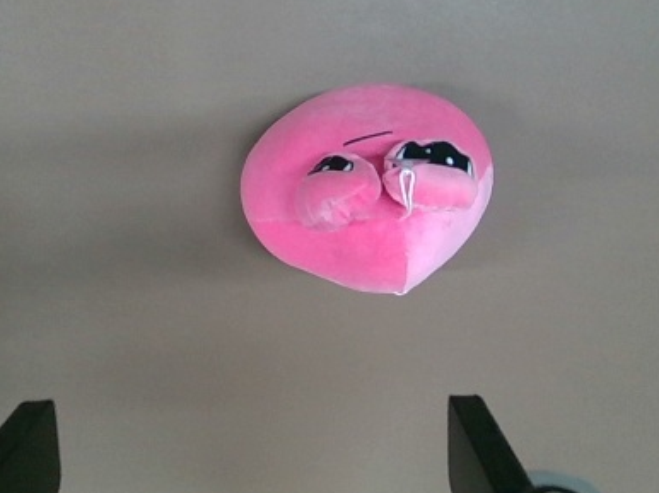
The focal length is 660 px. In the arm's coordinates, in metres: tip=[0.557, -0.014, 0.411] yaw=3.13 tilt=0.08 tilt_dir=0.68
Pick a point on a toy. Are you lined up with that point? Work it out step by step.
Toy: at (364, 188)
Going straight down, the gripper lands at: (300, 200)
Offset right in the picture ~ 0.037 m
Offset up in the picture ~ 0.010 m
Picture right, in the arm's axes = (cos(yaw), sin(yaw)) = (cos(3.13), sin(3.13)) = (-1.000, 0.012)
Picture up, in the arm's axes = (-sin(yaw), cos(yaw)) = (-0.012, -1.000)
Move = offset right * picture right + offset up * picture up = 0.037 * (-1.000, 0.012) + 0.010 * (-0.012, -1.000) = (-0.037, -0.010) m
Goal = tip + move = (0.557, -0.014) + (-0.037, -0.010) = (0.520, -0.024) m
Length of the move = sqrt((-0.037)**2 + (-0.010)**2) = 0.038 m
Lined up (within 0.02 m)? 0.038 >= 0.02, so no
